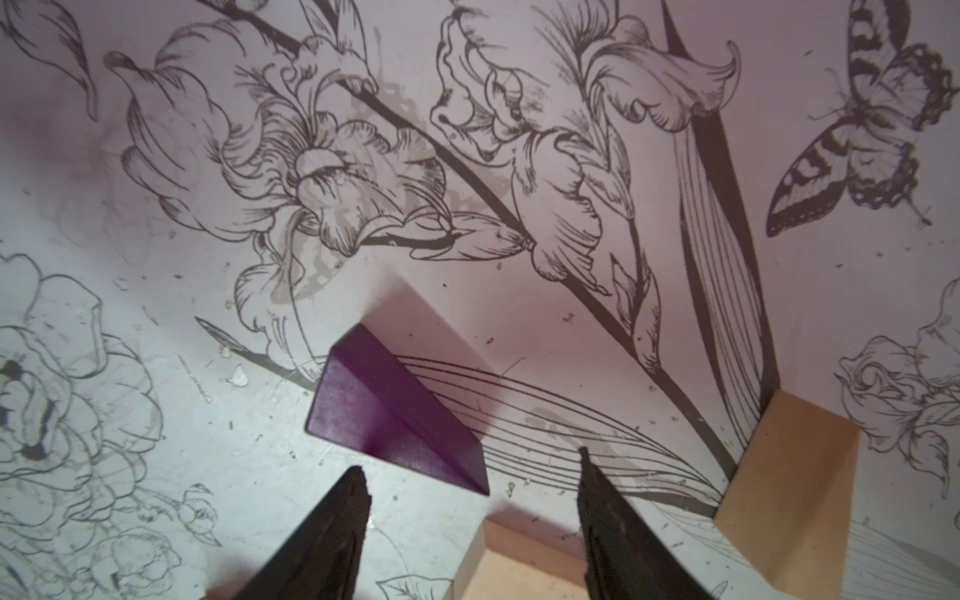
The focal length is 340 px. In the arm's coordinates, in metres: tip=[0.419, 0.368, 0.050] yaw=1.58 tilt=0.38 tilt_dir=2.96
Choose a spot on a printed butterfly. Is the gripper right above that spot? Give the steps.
Printed butterfly: at (858, 159)
Where the gripper would land: (471, 452)
Gap right in the picture ≈ 0.148 m
Gap up in the picture ≈ 0.096 m
Picture right, in the arm's axes = (cos(yaw), sin(yaw)) = (cos(1.58), sin(1.58)) = (-0.009, 1.000)
Picture up, in the arm's axes = (-sin(yaw), cos(yaw)) = (-1.000, -0.009)
Move = gap right × picture right + gap up × picture up = 0.148 × (-0.009, 1.000) + 0.096 × (-1.000, -0.009) = (-0.097, 0.147) m
Target = tip + move = (0.419, 0.368) + (-0.097, 0.147) = (0.322, 0.515) m
Length of the move = √((-0.097)² + 0.147²) = 0.176 m
Lined up (within 0.02 m)? 0.176 ≥ 0.02, so no
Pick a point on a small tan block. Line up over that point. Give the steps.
Small tan block: at (781, 517)
Where the gripper would land: (471, 452)
Gap right in the picture ≈ 0.114 m
Gap up in the picture ≈ -0.028 m
Picture right, in the arm's axes = (cos(yaw), sin(yaw)) = (cos(1.58), sin(1.58)) = (-0.009, 1.000)
Picture up, in the arm's axes = (-sin(yaw), cos(yaw)) = (-1.000, -0.009)
Move = gap right × picture right + gap up × picture up = 0.114 × (-0.009, 1.000) + (-0.028) × (-1.000, -0.009) = (0.027, 0.114) m
Target = tip + move = (0.419, 0.368) + (0.027, 0.114) = (0.446, 0.482) m
Length of the move = √(0.027² + 0.114²) = 0.117 m
Already lined up (within 0.02 m)? 0.117 ≥ 0.02, so no
